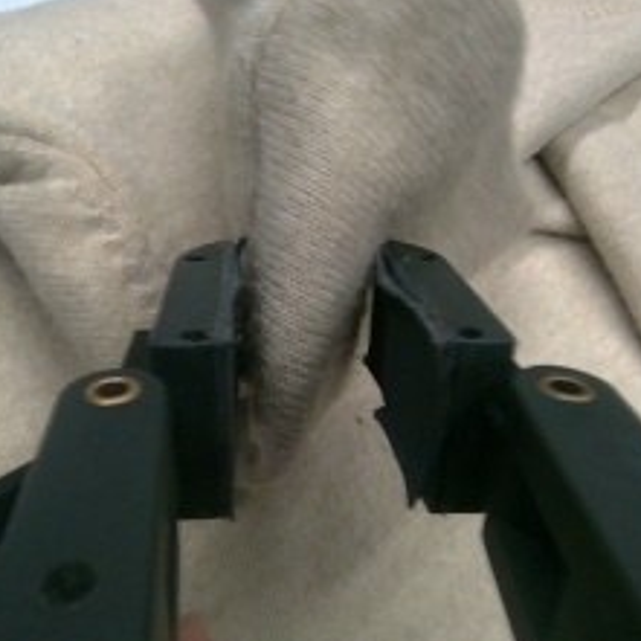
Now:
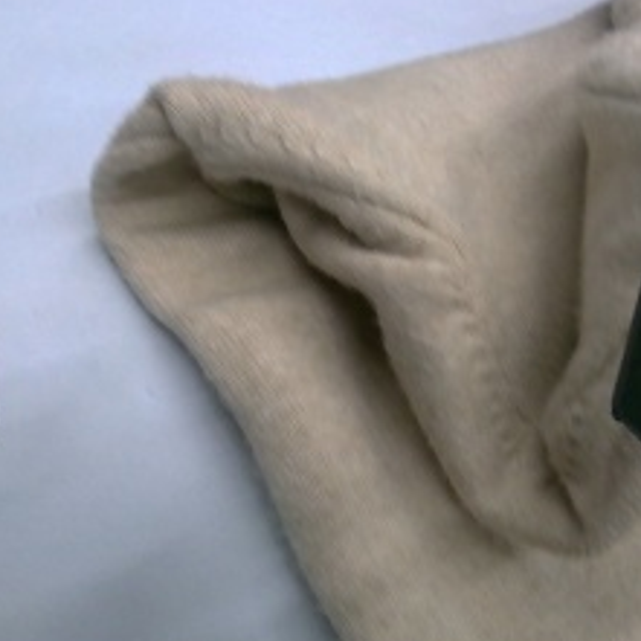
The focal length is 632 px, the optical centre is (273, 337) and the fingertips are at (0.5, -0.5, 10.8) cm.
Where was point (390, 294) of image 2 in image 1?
[11, 226]
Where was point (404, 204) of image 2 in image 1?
[14, 121]
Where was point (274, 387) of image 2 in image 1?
out of view
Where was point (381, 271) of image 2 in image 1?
out of view
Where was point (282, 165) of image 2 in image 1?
out of view
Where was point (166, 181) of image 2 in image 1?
out of view
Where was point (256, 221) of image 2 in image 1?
out of view
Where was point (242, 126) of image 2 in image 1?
out of view
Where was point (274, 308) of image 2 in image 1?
out of view
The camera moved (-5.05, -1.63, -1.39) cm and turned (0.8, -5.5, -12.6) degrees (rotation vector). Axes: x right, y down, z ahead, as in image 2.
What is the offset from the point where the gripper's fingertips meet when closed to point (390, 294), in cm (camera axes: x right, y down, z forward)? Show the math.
Match in image 1: (11, 226)
Lens distortion: small
With the camera's turn undone = (11, 226) rotated by (-0.8, 5.5, 12.6) degrees = (108, 192)
Parallax in x = 108 - 390 = -282 px
Pixels from centre = 108 - 273 = -165 px
Depth = (focal length * move right - pixels from centre * move ahead) / parallax = (632 * (-5.05) - (-165) * (-1.39)) / (-282) = (-3191.6 - 229.35) / (-282) = -3420.95 / (-282) = 12.1 cm
Right of the camera = (x - centre x) * depth / focal length = (390 - 273) * 12.1 / 632 = 2.2 cm
Down from the camera = (y - centre y) * depth / focal length = (294 - 337) * 12.1 / 632 = -0.8 cm
From the fingertips = (right, down, depth) - fingertips = (2.2, -0.8, 12.1) - (0.5, -0.5, 10.8) = (1.7, -0.3, 1.3) cm
Would the fingertips close on that exact spot? maybe
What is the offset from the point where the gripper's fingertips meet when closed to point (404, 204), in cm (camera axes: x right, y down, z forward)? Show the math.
Match in image 1: (14, 121)
Lens distortion: small
With the camera's turn undone = (14, 121) rotated by (-0.8, 5.5, 12.6) degrees = (133, 94)
Parallax in x = 133 - 404 = -271 px
Pixels from centre = 133 - 273 = -140 px
Depth = (focal length * move right - pixels from centre * move ahead) / parallax = (632 * (-5.05) - (-140) * (-1.39)) / (-271) = (-3191.6 - 194.6) / (-271) = -3386.2 / (-271) = 12.5 cm
Right of the camera = (x - centre x) * depth / focal length = (404 - 273) * 12.5 / 632 = 2.6 cm
Down from the camera = (y - centre y) * depth / focal length = (204 - 337) * 12.5 / 632 = -2.6 cm
From the fingertips = (right, down, depth) - fingertips = (2.6, -2.6, 12.5) - (0.5, -0.5, 10.8) = (2.1, -2.1, 1.7) cm
Would the fingertips close on that exact spot? no
